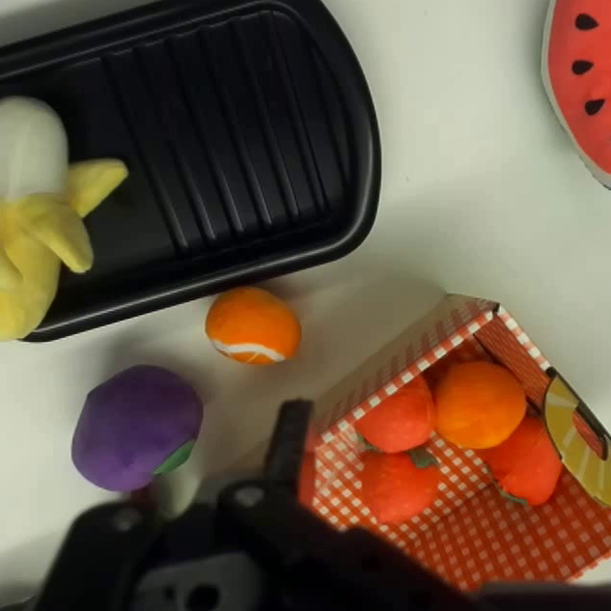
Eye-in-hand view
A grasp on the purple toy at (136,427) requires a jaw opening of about 0.08 metres.
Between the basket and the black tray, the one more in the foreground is the black tray.
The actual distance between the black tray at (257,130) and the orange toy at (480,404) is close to 0.21 metres.
